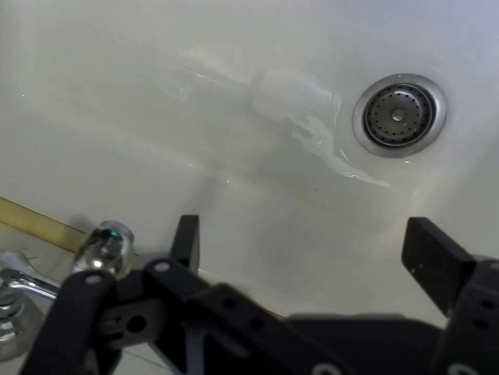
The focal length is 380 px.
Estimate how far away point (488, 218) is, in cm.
44.4
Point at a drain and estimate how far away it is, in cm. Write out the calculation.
Position in the image: (400, 107)
Edge pixels: (354, 115), (444, 115)
Apparent span = 444 − 354 = 90 px
True span ≈ 11.1 cm
Depth = focal length × true span ÷ apparent span = 380 × 11.1 ÷ 90 = 46.9 cm
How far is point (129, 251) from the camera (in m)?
0.21
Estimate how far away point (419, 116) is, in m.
0.50
